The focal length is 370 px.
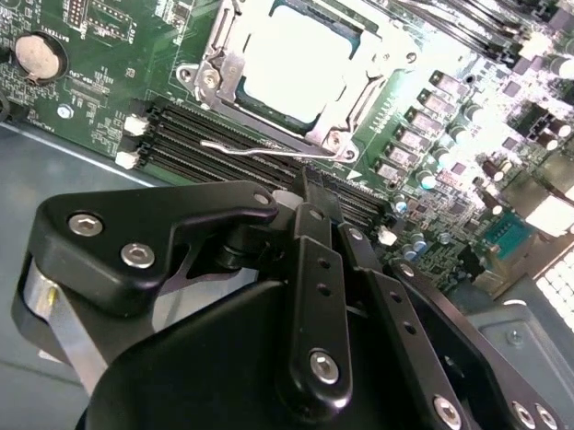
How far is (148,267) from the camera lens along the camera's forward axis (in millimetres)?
70

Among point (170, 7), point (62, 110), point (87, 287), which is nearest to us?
point (87, 287)

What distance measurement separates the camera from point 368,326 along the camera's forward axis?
88mm

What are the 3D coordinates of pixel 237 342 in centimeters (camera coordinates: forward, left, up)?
(6.8, 0.9, -2.4)

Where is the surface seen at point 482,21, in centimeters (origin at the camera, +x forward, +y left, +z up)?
(16.1, -8.7, 8.6)

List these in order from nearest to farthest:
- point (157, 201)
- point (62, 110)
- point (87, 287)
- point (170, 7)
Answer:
point (87, 287)
point (157, 201)
point (170, 7)
point (62, 110)

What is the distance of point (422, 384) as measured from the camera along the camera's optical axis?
0.07 m

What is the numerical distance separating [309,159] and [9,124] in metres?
0.16

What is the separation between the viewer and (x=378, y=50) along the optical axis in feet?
0.55

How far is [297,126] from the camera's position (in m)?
0.19

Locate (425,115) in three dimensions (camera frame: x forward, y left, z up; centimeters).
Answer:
(18.2, -6.9, 5.0)

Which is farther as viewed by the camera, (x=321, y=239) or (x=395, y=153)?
(x=395, y=153)

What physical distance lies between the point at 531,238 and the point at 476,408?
0.525 feet

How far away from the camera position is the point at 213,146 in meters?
0.20

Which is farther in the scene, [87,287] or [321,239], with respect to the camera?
[321,239]

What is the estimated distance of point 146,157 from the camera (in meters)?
0.20

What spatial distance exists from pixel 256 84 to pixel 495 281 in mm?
174

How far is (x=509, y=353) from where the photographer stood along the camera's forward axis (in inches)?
6.82

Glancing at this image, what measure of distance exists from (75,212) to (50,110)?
0.508 feet

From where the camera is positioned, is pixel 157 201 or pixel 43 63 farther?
pixel 43 63

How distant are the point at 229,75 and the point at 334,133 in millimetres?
59

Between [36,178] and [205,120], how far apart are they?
8.5 centimetres

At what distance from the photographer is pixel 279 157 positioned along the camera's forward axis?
199 mm
